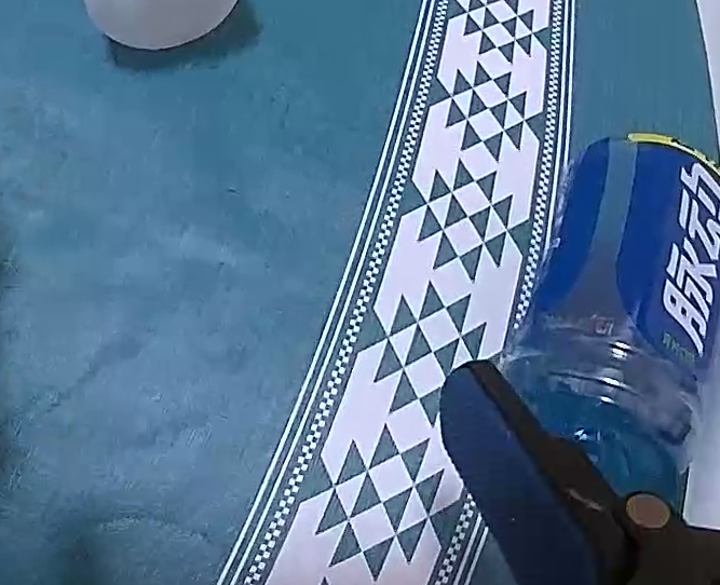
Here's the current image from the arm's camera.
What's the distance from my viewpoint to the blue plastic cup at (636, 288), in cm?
16.4 cm
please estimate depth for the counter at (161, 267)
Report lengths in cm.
21.2 cm
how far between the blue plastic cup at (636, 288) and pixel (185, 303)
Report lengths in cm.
13.7 cm
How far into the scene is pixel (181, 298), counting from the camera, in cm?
20.9 cm
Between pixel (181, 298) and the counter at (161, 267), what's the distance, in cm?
1.3 cm
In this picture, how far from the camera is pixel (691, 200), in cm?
17.3 cm
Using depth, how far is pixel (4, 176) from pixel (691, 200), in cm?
23.1 cm
